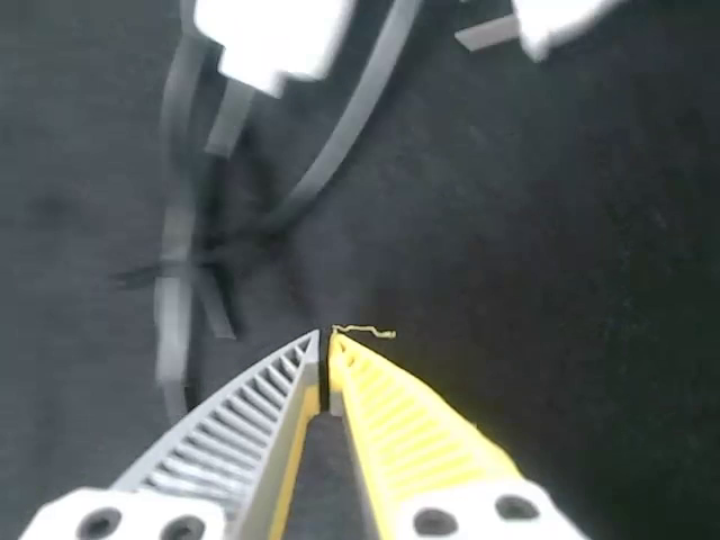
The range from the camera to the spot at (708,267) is 4.8 inches.
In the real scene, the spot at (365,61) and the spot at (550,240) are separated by 2.7 inches, point to point.
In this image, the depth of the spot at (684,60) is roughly 4.9 inches.
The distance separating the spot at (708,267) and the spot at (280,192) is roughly 4.3 inches.
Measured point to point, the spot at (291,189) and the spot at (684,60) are 4.1 inches apart.
